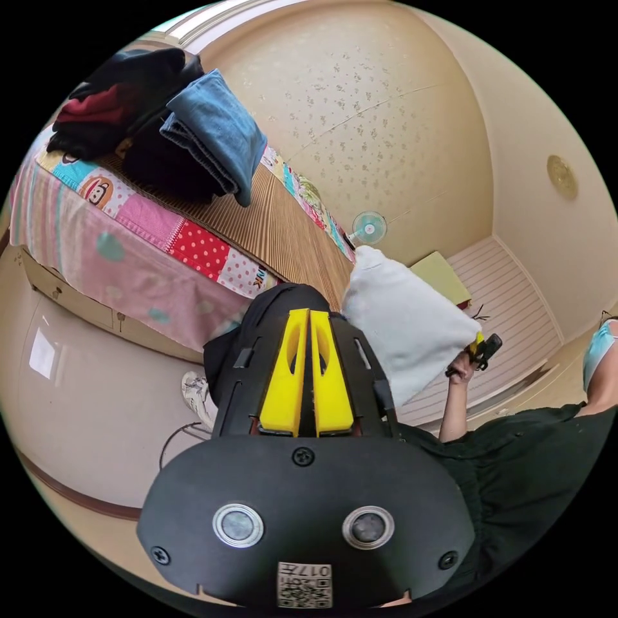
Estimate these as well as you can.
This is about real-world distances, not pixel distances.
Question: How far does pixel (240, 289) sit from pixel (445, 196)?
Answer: 10.4 ft.

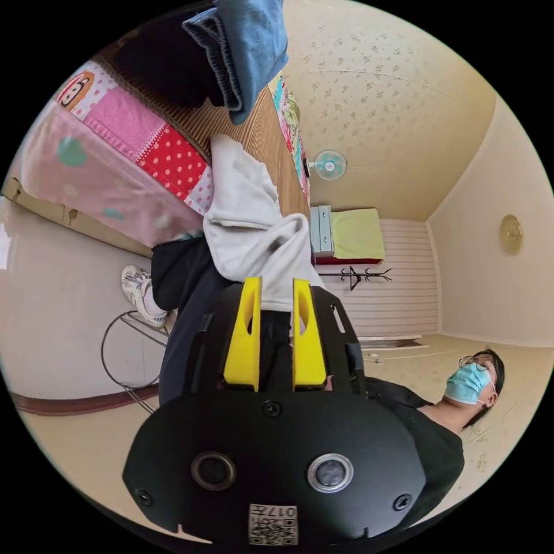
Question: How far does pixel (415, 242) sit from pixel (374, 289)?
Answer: 5.1 ft.

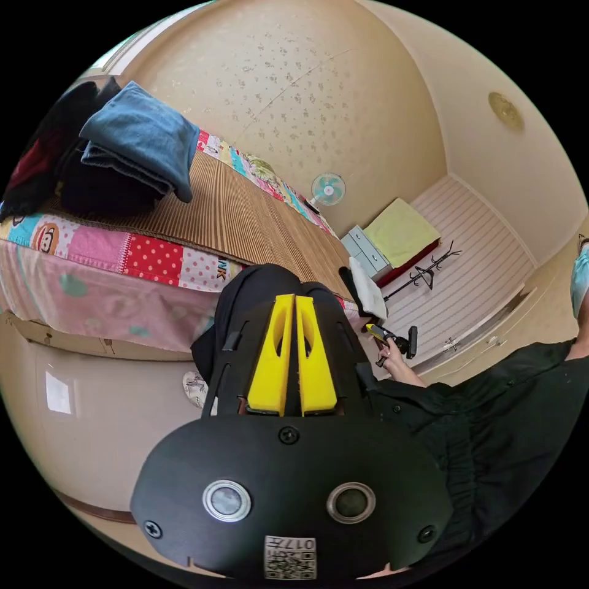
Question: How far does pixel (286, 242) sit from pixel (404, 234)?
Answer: 8.9 ft.

